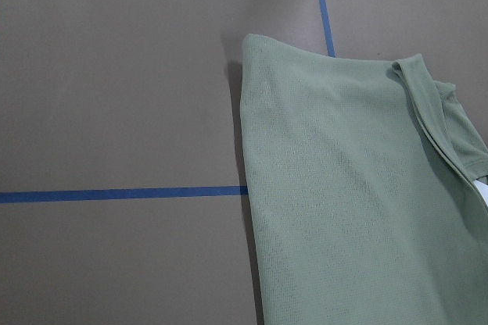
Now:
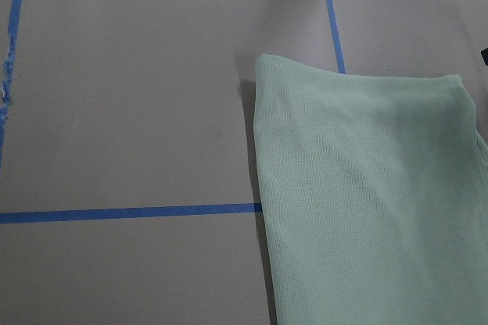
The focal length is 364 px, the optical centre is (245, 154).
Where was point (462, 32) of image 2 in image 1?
[453, 16]
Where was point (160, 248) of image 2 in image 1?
[144, 229]
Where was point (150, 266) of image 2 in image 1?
[133, 247]
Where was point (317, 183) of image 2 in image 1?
[304, 165]
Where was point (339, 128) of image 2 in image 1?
[327, 111]
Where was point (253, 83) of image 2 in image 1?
[240, 64]
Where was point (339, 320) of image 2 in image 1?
[324, 302]
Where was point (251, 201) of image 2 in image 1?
[237, 183]
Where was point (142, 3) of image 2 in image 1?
out of view
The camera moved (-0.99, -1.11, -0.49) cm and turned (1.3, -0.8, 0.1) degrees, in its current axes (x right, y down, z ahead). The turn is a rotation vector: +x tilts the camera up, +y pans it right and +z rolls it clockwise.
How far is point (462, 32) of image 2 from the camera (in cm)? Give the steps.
In image 1: (453, 16)
Lens distortion: small
With the camera's turn undone = (453, 16) rotated by (-1.3, 0.8, -0.1) degrees = (458, 24)
Parallax in y = 24 − 32 = -8 px, too small to triangulate
Estimated depth ≈ 57.3 cm
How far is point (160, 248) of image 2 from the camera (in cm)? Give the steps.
In image 1: (144, 229)
Lens distortion: small
With the camera's turn undone = (144, 229) rotated by (-1.3, 0.8, -0.1) degrees = (149, 238)
Parallax in x = 149 − 160 = -11 px
Pixels from centre = 149 − 245 = -96 px
Depth = (focal length × move right − pixels from centre × move ahead) / parallax = (364 × (-0.99) − (-96) × (-0.49)) / (-11) = (-360.36 − 47.04) / (-11) = -407.4 / (-11) = 37.0 cm
